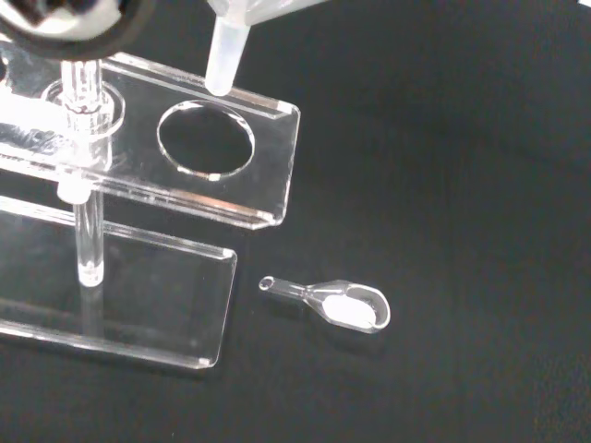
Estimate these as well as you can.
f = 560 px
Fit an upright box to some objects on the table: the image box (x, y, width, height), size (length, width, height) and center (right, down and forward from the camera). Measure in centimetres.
clear glass weighing scoop: [259, 276, 132, 57], [10.3, 3.1, 1.8], [2.4, 6.4, 44.2] cm

